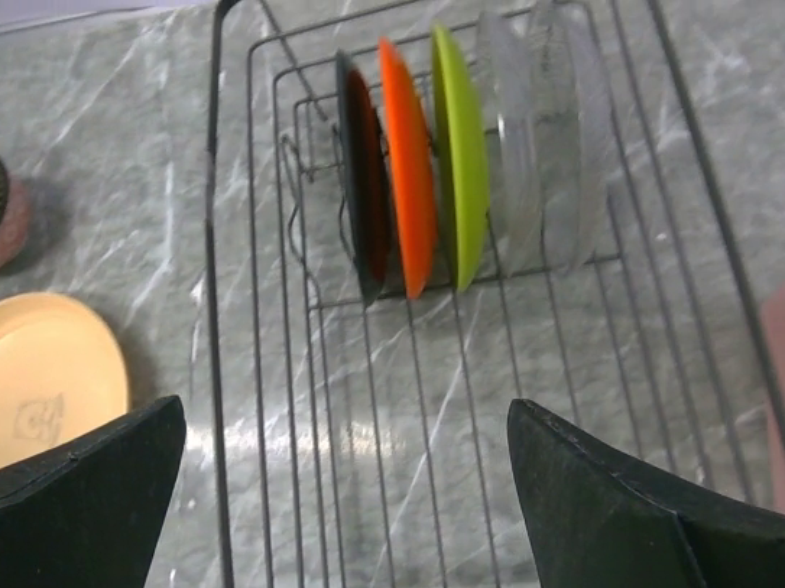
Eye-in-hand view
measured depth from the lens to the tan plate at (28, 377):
45.4 centimetres
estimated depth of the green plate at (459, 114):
26.5 centimetres
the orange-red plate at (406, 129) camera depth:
27.3 centimetres
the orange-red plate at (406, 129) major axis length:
12.5 centimetres
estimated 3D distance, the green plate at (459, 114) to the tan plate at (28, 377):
39.1 centimetres
